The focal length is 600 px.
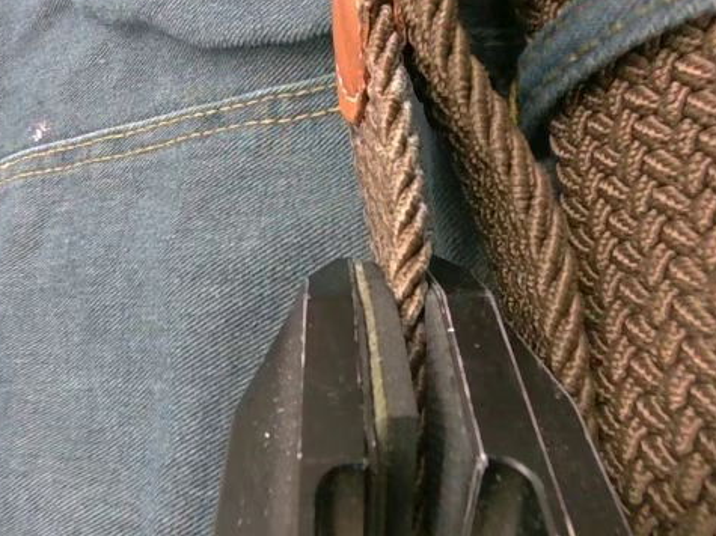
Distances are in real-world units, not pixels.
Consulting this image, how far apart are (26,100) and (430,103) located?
162mm

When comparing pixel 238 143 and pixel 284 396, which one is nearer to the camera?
pixel 284 396

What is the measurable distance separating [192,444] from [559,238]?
95mm

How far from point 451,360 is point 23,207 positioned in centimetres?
16.7

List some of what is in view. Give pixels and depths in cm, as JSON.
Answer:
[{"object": "braided belt", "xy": [665, 265], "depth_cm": 8.0}]

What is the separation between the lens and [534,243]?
83 mm

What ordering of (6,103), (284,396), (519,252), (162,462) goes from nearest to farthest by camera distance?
(284,396), (519,252), (162,462), (6,103)

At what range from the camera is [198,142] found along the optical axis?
0.149 metres

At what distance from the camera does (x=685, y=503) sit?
0.074 meters

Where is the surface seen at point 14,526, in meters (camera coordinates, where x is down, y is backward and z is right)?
(0.071, -0.167, -0.094)

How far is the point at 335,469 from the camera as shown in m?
0.057

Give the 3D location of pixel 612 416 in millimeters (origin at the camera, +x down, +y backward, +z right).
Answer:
(20, -81, 34)

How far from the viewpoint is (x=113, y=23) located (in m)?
0.173

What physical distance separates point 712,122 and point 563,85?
2.1 cm

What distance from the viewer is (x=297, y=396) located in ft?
0.206

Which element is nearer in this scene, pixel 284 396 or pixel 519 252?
pixel 284 396

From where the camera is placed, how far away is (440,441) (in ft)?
0.219

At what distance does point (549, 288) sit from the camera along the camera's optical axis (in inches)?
3.26
